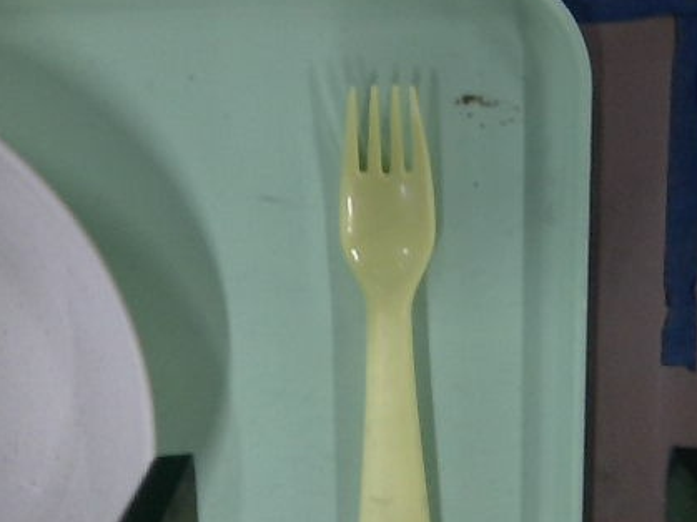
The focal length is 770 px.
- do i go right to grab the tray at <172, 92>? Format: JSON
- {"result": false}
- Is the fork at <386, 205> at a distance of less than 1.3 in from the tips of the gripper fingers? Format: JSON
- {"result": false}
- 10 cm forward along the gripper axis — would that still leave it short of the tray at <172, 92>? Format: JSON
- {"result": false}
